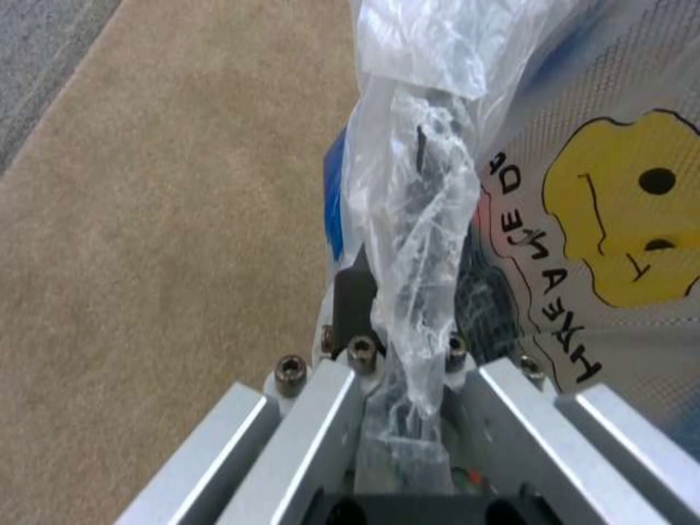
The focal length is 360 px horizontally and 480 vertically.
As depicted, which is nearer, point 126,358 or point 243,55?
point 126,358

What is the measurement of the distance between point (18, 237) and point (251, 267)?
0.791 ft

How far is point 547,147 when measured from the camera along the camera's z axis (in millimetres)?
209

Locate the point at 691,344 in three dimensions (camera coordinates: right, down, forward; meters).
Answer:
(0.183, 0.032, 0.187)

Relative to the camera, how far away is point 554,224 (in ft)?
0.749

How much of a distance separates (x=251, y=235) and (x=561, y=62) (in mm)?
346

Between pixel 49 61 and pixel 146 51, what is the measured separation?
0.120 m

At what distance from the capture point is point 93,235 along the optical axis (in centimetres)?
39.1

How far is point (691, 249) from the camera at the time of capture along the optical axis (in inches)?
7.20

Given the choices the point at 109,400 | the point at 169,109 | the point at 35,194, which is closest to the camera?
the point at 109,400

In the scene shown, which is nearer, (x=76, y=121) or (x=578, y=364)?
(x=578, y=364)

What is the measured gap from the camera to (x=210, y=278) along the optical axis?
403 millimetres

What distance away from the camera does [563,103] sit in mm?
193

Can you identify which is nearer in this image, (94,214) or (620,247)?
(620,247)

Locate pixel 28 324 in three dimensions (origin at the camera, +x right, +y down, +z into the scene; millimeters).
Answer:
(-311, 44, 343)

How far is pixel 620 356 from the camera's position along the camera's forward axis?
0.216 m

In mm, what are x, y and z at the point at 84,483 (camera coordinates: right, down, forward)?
(-229, 142, 306)

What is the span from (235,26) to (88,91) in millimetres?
227

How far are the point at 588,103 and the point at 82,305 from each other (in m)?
0.447

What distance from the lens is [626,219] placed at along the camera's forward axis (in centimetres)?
20.0

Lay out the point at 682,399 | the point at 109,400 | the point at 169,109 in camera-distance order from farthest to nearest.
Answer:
the point at 169,109 → the point at 109,400 → the point at 682,399

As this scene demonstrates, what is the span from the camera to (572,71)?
18.2 centimetres

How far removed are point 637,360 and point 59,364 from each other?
46.6 cm
